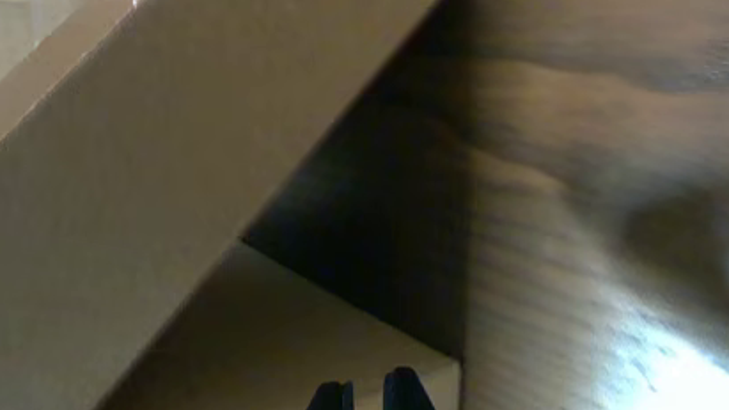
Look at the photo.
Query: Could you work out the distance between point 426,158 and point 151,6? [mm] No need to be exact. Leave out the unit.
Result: 81
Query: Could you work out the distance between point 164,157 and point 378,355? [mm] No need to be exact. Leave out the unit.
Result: 79
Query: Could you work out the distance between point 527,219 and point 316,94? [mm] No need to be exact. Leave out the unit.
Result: 52
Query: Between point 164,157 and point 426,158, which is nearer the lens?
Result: point 164,157
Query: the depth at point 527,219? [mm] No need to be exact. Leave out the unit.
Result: 123
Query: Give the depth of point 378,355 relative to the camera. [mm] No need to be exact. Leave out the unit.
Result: 145
